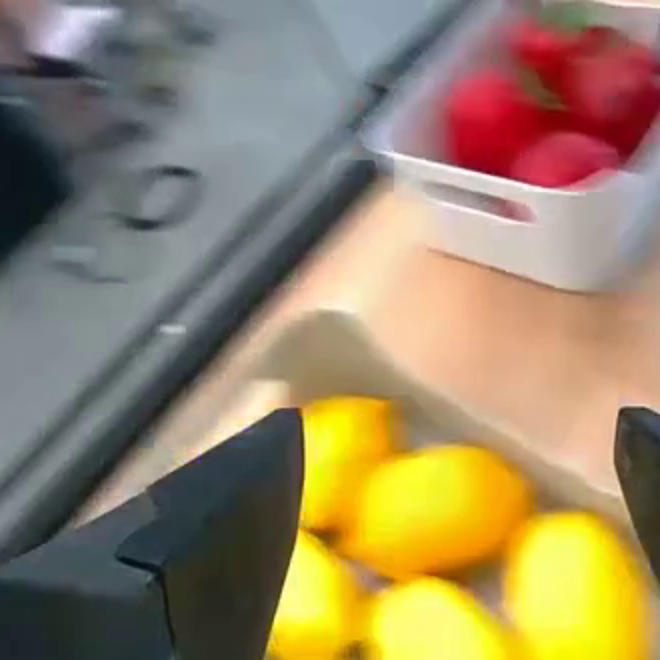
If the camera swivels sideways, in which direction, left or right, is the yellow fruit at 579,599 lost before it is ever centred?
left
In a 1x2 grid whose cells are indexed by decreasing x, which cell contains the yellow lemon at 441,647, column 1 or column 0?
column 0
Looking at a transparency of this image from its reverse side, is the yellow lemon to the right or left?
left
